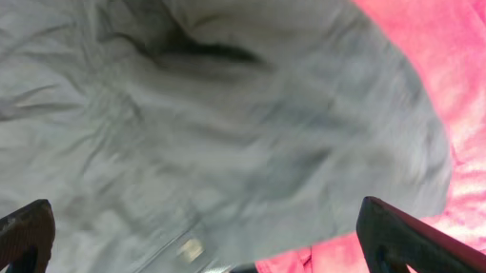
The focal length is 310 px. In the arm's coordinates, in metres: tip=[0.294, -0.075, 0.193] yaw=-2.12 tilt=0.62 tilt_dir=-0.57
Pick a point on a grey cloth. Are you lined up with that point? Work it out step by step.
Grey cloth: at (188, 112)
Where the gripper would land if lowered straight down: (199, 189)
Error right in the image ≈ -0.012 m
Error up in the image ≈ 0.073 m
Image right, in the arm's axes = (cos(yaw), sin(yaw)) = (cos(-2.12), sin(-2.12)) = (-0.522, -0.853)
Image up, in the arm's axes = (-sin(yaw), cos(yaw)) = (0.853, -0.522)
Move = error right · image right + error up · image up = -0.012 · (-0.522, -0.853) + 0.073 · (0.853, -0.522) = (0.069, -0.028) m
Goal = tip + move = (0.294, -0.075) + (0.069, -0.028) = (0.363, -0.103) m
Length of the move = √(0.069² + (-0.028)²) = 0.074 m
Lined up (within 0.02 m)? 0.074 ≥ 0.02, so no
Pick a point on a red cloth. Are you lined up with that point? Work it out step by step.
Red cloth: at (444, 28)
Where the gripper would land if lowered straight down: (199, 189)
Error right in the image ≈ 0.246 m
Error up in the image ≈ 0.161 m
Image right, in the arm's axes = (cos(yaw), sin(yaw)) = (cos(-2.12), sin(-2.12)) = (-0.522, -0.853)
Image up, in the arm's axes = (-sin(yaw), cos(yaw)) = (0.853, -0.522)
Move = error right · image right + error up · image up = 0.246 · (-0.522, -0.853) + 0.161 · (0.853, -0.522) = (0.009, -0.294) m
Goal = tip + move = (0.294, -0.075) + (0.009, -0.294) = (0.303, -0.369) m
Length of the move = √(0.009² + (-0.294)²) = 0.294 m
Lined up (within 0.02 m)? 0.294 ≥ 0.02, so no
